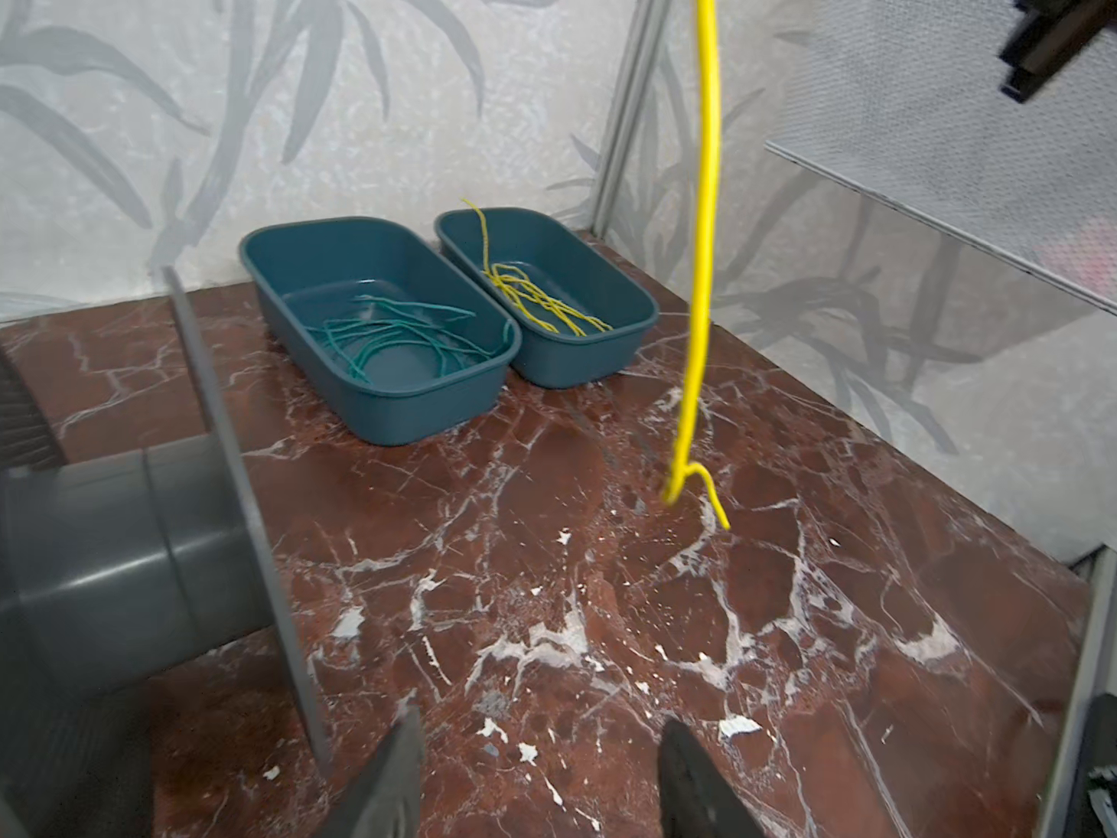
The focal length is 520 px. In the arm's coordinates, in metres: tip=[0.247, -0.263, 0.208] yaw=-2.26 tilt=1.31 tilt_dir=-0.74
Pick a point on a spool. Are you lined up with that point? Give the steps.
Spool: pixel (126, 540)
Where the gripper would land if it went straight down: below the picture
Offset right in the picture ≈ -0.126 m
Offset up in the picture ≈ 0.076 m
Picture right, in the arm's axes = (cos(yaw), sin(yaw)) = (cos(-2.26), sin(-2.26)) = (-0.636, -0.772)
Picture up, in the arm's axes = (-sin(yaw), cos(yaw)) = (0.772, -0.636)
Move = offset right × picture right + offset up × picture up = -0.126 × (-0.636, -0.772) + 0.076 × (0.772, -0.636) = (0.139, 0.049) m
Goal = tip + move = (0.247, -0.263) + (0.139, 0.049) = (0.386, -0.214) m
Distance to move = √(0.139² + 0.049²) = 0.147 m
Lined up (within 0.02 m)? 0.147 ≥ 0.02, so no
